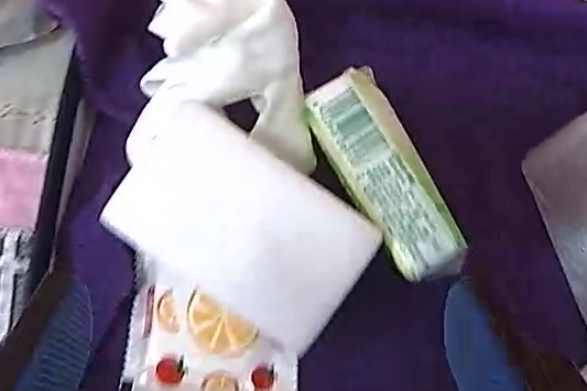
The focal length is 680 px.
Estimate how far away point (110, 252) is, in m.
0.231
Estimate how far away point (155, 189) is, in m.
0.208
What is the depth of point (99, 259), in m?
0.229
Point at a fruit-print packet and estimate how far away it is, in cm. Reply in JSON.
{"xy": [189, 350], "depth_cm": 22.9}
